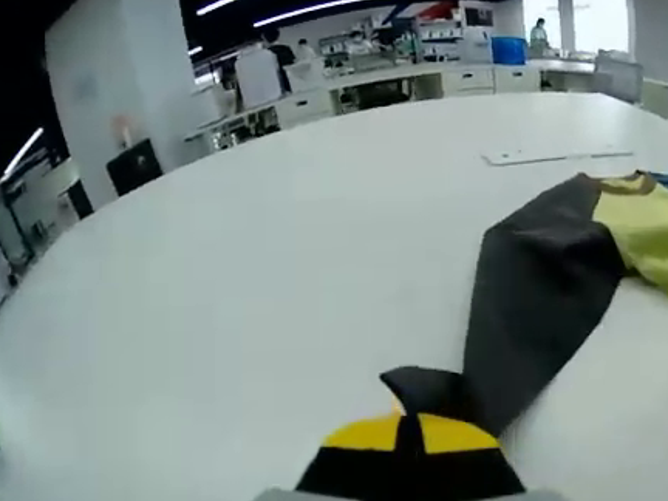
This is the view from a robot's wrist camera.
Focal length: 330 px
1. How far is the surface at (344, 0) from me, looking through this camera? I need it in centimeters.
about 509 cm
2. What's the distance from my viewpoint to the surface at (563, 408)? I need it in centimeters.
about 14 cm
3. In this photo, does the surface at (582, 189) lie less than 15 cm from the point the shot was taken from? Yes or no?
no
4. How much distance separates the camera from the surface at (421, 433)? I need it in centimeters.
about 9 cm
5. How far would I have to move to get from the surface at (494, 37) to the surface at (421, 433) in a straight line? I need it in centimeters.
about 299 cm
